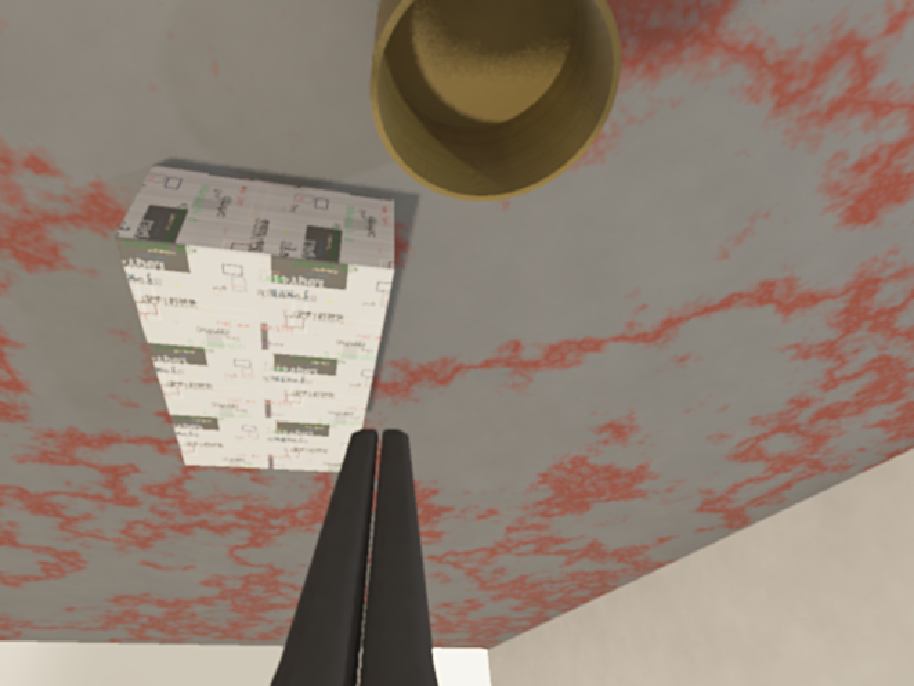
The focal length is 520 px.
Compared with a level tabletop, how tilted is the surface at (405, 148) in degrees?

~89 deg

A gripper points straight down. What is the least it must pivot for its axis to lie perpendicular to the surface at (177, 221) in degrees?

~90 deg

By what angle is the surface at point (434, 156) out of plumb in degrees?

~1 deg

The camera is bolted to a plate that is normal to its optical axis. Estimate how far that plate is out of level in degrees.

~51 deg

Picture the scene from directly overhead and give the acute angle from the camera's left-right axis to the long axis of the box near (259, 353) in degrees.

~76 deg

